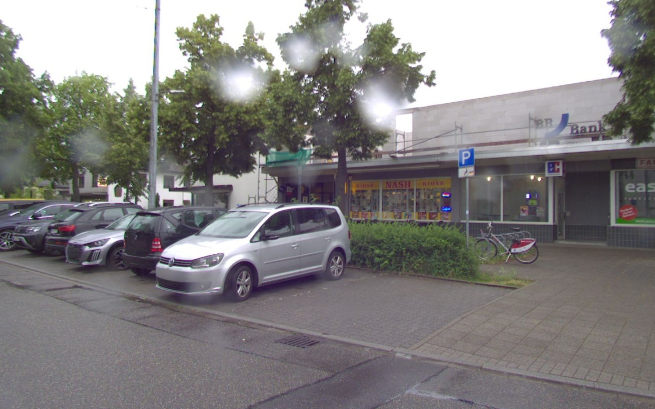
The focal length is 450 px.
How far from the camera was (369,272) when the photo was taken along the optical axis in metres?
10.8

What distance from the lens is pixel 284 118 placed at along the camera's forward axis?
16.0 metres

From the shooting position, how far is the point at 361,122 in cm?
1545

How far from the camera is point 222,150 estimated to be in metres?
25.5

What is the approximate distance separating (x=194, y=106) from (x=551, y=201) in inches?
633

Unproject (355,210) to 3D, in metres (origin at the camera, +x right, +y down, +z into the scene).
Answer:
(1.59, 0.32, 25.03)

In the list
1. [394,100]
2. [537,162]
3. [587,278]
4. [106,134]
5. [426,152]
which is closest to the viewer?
[587,278]

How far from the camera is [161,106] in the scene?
20.9 metres

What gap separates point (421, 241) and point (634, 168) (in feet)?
37.6

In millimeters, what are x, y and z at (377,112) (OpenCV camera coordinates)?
(1743, -3097, 15473)

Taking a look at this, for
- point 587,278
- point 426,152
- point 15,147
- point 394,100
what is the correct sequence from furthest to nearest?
point 15,147 → point 426,152 → point 394,100 → point 587,278

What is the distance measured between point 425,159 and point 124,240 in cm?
1427

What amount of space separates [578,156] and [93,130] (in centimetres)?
2870

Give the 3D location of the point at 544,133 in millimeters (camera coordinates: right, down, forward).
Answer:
(8882, -2837, 18426)

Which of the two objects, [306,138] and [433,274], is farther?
[306,138]

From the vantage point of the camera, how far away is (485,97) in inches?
785

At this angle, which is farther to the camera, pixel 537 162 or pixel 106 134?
pixel 106 134

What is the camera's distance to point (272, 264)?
26.6ft

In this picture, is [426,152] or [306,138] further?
[426,152]

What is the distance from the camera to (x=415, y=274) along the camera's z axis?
10209 millimetres

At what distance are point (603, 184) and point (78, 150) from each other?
33.0m

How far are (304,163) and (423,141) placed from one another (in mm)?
6974

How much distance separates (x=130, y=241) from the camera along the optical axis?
31.8 ft
